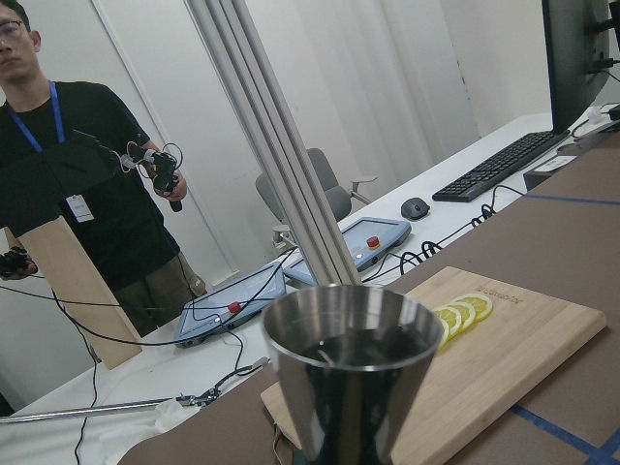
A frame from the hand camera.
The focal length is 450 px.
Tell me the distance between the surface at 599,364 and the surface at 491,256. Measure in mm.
approx. 270 mm
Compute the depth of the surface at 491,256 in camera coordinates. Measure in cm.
approx. 67.8 cm
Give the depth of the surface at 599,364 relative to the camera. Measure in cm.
approx. 42.4 cm
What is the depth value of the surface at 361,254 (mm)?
approx. 1065 mm
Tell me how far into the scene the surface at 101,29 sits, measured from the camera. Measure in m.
approx. 2.246 m
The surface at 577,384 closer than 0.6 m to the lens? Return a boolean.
true
